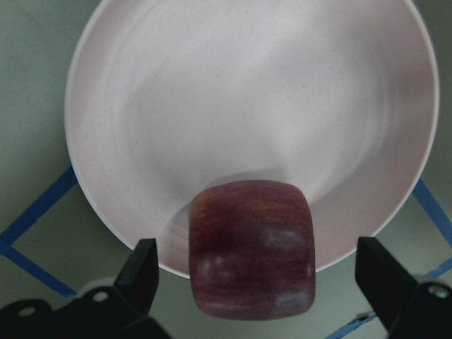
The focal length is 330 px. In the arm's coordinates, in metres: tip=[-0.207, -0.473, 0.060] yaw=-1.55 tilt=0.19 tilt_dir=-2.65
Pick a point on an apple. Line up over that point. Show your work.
Apple: at (251, 258)
Going straight down, the gripper lands at: (255, 248)
Error right in the image ≈ -0.003 m
Error up in the image ≈ 0.001 m
Image right, in the arm's axes = (cos(yaw), sin(yaw)) = (cos(-1.55), sin(-1.55)) = (0.021, -1.000)
Image up, in the arm's axes = (-sin(yaw), cos(yaw)) = (1.000, 0.021)
Move = error right × image right + error up × image up = -0.003 × (0.021, -1.000) + 0.001 × (1.000, 0.021) = (0.001, 0.003) m
Target = tip + move = (-0.207, -0.473) + (0.001, 0.003) = (-0.206, -0.470) m
Length of the move = √(0.001² + 0.003²) = 0.003 m
Lined up before the move (within 0.02 m)? 0.003 < 0.02, so yes
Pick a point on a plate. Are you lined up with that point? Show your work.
Plate: at (247, 106)
Going straight down, the gripper lands at: (255, 248)
Error right in the image ≈ 0.003 m
Error up in the image ≈ 0.057 m
Image right, in the arm's axes = (cos(yaw), sin(yaw)) = (cos(-1.55), sin(-1.55)) = (0.021, -1.000)
Image up, in the arm's axes = (-sin(yaw), cos(yaw)) = (1.000, 0.021)
Move = error right × image right + error up × image up = 0.003 × (0.021, -1.000) + 0.057 × (1.000, 0.021) = (0.057, -0.002) m
Target = tip + move = (-0.207, -0.473) + (0.057, -0.002) = (-0.150, -0.475) m
Length of the move = √(0.057² + (-0.002)²) = 0.057 m
Lined up (within 0.02 m)? 0.057 ≥ 0.02, so no
